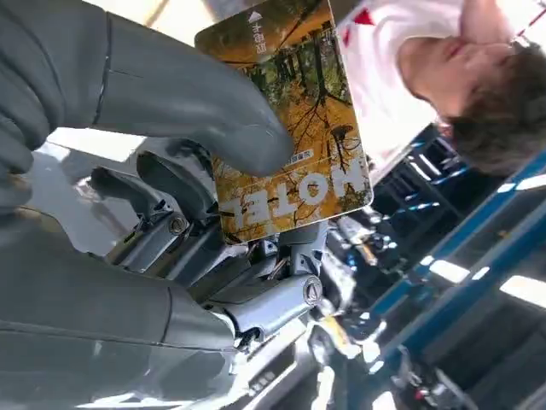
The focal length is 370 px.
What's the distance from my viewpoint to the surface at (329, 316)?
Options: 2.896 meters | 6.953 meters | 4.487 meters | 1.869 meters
1.869 meters
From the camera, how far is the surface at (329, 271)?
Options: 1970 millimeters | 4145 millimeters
1970 millimeters
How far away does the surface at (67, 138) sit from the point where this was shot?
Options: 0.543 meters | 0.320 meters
0.543 meters
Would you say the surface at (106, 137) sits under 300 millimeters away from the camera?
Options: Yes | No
No
